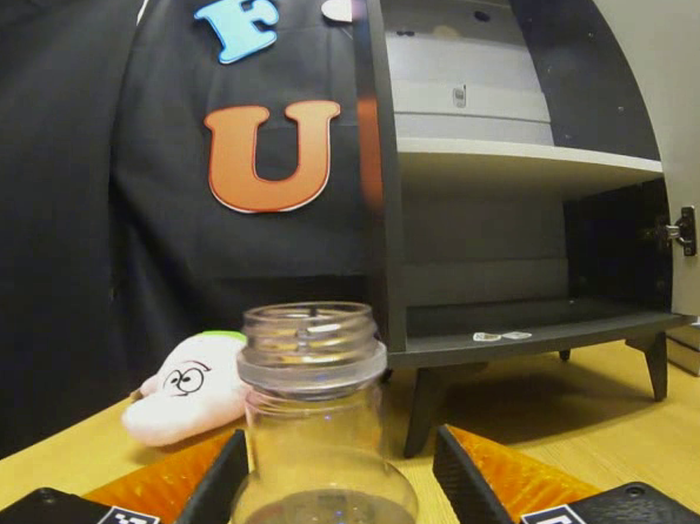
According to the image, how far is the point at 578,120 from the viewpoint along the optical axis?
0.49 m

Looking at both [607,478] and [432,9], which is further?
[432,9]

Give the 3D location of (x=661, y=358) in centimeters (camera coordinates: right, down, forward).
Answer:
(35.8, 12.3, 30.7)

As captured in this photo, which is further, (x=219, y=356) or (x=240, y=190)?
(x=240, y=190)

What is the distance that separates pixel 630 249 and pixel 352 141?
568 millimetres

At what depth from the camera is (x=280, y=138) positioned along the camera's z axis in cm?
74.5

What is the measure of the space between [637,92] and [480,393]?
516mm

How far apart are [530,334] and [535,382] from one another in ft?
0.70

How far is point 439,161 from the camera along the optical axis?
0.33 meters

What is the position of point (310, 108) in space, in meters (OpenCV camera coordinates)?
(-0.086, -0.378, 0.751)

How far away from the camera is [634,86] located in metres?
0.34

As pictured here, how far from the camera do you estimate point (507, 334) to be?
32.6 centimetres

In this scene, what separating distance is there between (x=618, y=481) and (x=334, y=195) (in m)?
0.69

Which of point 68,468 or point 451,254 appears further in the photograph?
point 451,254

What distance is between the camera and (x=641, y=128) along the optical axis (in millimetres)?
350

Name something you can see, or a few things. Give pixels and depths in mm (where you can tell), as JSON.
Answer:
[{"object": "bottle", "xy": [324, 478]}, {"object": "cabinet", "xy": [506, 149], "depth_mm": 299}, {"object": "white plush toy", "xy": [187, 402], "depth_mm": 329}]

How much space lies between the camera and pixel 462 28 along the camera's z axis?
0.59 m

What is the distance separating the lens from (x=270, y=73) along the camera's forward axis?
2.547ft
